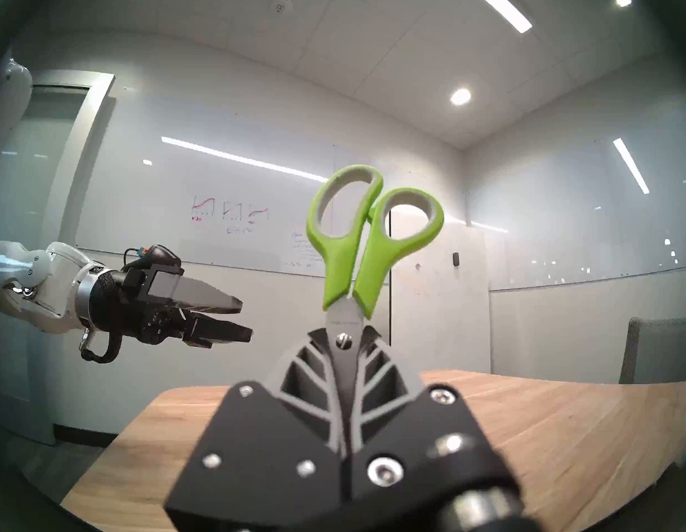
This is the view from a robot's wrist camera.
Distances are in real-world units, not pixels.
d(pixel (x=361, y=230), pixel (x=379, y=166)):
9 feet
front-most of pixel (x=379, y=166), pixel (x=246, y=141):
pixel (x=246, y=141)
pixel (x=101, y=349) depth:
5 feet
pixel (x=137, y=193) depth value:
5 feet
